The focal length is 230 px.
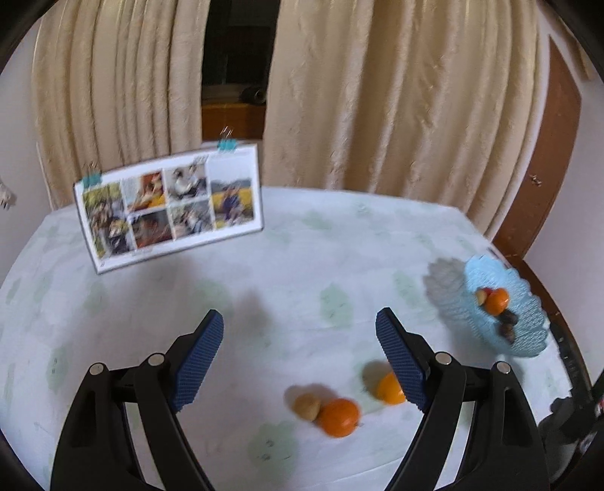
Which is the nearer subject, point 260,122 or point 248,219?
point 248,219

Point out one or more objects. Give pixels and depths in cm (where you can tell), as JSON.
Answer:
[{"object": "small tan fruit", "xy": [308, 406], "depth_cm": 17.1}, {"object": "photo calendar", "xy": [170, 210], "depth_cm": 30.0}, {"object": "blue lattice basket", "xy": [525, 332]}]

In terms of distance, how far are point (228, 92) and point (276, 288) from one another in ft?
2.258

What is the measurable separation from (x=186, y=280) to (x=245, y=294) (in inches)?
3.39

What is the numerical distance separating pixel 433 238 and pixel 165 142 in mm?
695

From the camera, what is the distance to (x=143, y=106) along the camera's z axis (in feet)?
1.255

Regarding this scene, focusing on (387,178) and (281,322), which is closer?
(281,322)

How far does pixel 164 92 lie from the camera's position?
402 mm

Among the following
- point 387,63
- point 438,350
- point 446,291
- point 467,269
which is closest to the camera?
point 438,350

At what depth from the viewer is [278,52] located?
412 millimetres

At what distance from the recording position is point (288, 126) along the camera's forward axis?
60.0 centimetres

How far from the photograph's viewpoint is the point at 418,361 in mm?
69

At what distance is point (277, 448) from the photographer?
151mm

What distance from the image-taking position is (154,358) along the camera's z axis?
0.221 ft

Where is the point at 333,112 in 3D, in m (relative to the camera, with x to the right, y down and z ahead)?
(0.088, -0.361, 0.533)

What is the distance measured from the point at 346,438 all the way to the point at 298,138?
68.7cm

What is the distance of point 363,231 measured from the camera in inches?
16.89

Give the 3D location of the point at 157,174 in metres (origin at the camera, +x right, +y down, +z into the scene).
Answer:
(-0.200, -0.105, 0.272)
